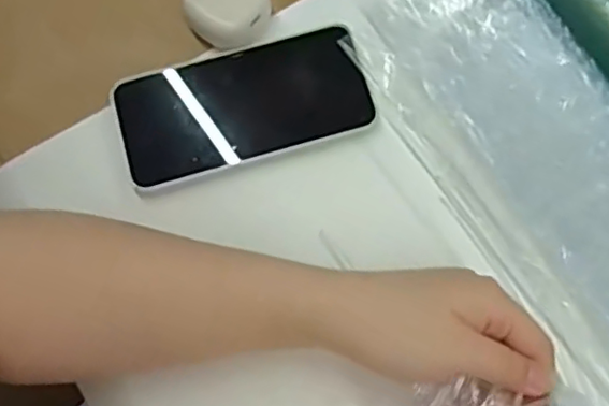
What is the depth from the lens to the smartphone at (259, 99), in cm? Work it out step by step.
Edges: (122, 142), (364, 74)
Physical size across the line of sight ~ 15.4 cm
Size in pixels = sqrt((364 - 122)**2 + (142 - 74)**2) = 251 px
Focal length ~ 670 px
Distance = focal length * physical size / size in pixels = 670 * 15.4 / 251 = 41.1 cm
